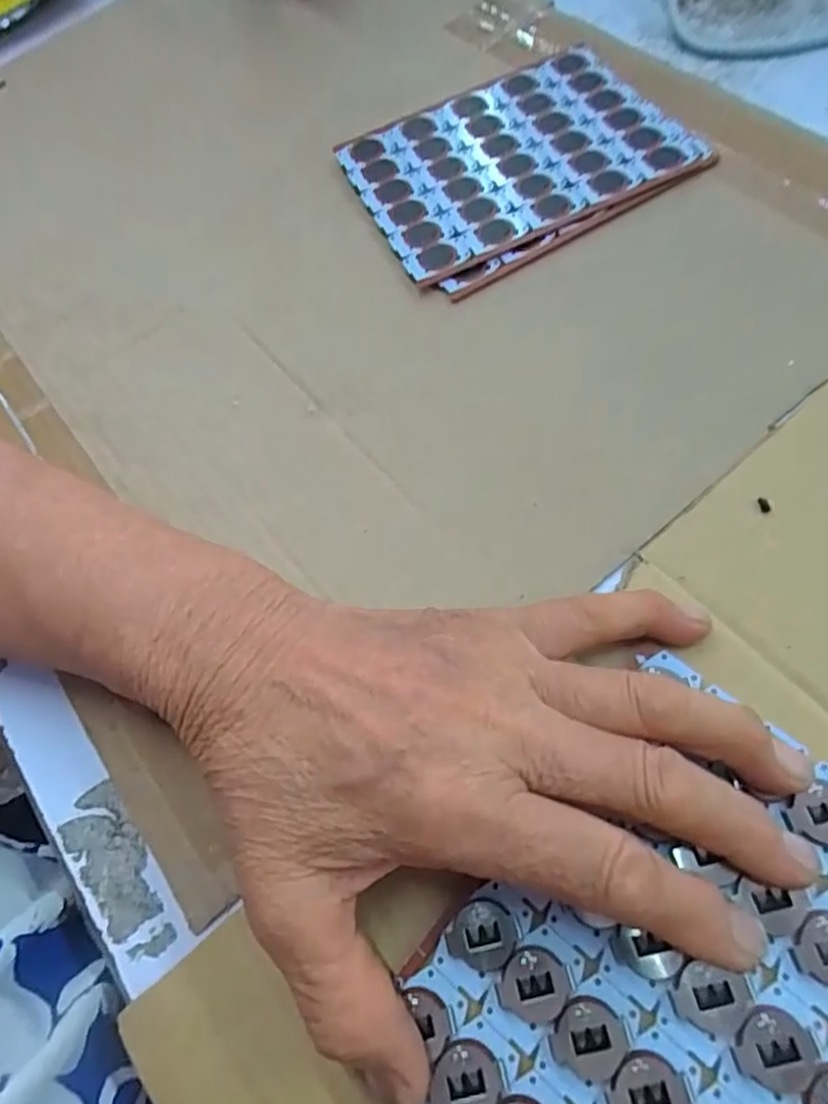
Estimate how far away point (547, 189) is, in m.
0.324
